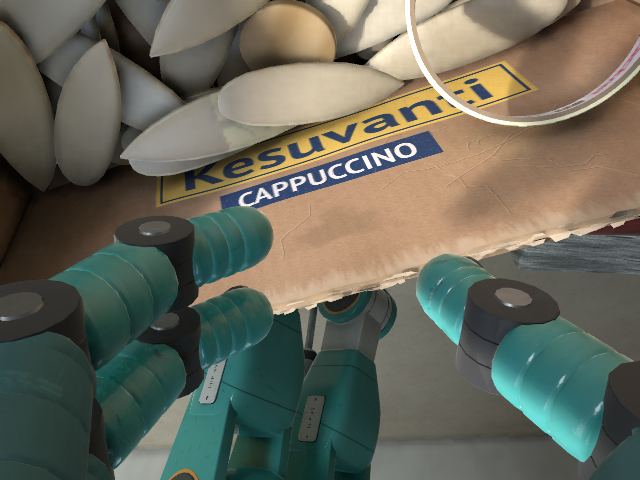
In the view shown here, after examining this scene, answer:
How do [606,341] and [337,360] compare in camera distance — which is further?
[606,341]

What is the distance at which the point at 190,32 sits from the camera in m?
0.178

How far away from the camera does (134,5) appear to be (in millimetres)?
186

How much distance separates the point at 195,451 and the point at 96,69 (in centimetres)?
50.3

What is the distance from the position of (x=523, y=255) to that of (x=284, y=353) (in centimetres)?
39.6

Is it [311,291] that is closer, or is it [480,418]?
[311,291]

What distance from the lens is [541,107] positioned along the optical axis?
18.2 cm

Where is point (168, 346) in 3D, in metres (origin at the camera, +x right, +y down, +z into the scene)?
(-0.033, 0.023, 0.107)

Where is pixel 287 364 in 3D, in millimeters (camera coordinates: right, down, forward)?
(-42, 161, 639)

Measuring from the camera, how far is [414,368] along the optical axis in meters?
1.870

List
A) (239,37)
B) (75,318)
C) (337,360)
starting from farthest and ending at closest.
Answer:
(337,360) → (239,37) → (75,318)

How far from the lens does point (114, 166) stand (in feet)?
0.790

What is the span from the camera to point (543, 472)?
2277 millimetres

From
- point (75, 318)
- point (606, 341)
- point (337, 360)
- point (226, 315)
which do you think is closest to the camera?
point (75, 318)

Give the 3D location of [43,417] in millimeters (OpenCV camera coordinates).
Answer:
(-31, 20, 56)

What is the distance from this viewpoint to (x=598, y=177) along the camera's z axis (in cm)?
16.0

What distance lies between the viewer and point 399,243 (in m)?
0.168

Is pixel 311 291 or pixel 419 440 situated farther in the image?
pixel 419 440

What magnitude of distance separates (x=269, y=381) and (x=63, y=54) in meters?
0.489

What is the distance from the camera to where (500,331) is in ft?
0.321

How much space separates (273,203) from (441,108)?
77 mm

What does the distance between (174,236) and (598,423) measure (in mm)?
83

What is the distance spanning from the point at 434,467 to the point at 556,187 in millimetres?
2376
